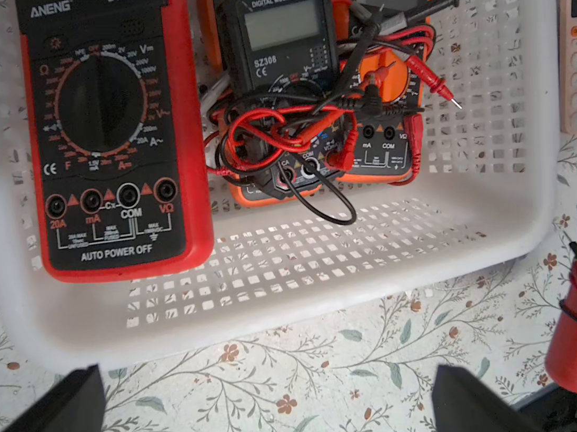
How far away does the point at [299, 51] sit from the point where this was shot?
0.200m.

Say the depth of the point at [294, 194].
0.226m.

Check which of the point at [277, 78] and the point at [210, 378] is farther from the camera.
The point at [210, 378].

Checking: how far is the point at [530, 11] from my camera right now?
0.245m.

